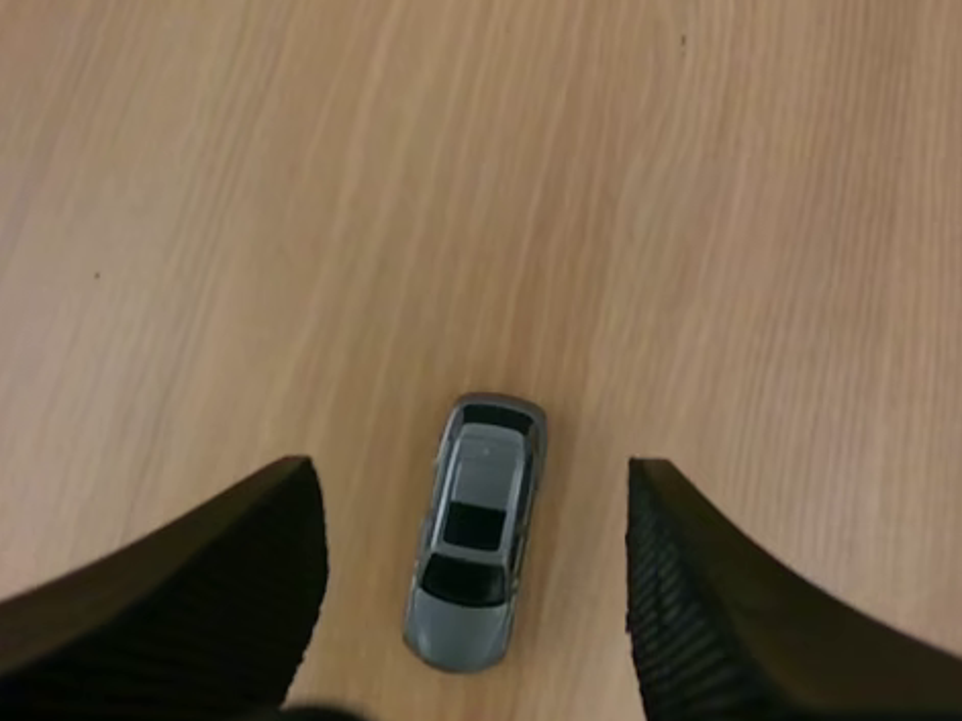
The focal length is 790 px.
Input: Actual length of the car at (493, 438), please. I need it in m. Return JSON.
Output: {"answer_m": 0.067}
Input: How wide is the car at (493, 438) from the gripper's point of view in m? Return JSON.
Output: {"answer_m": 0.025}
Input: How far away from the viewer does the car at (493, 438) sit in m? Return JSON.
Output: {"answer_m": 0.194}
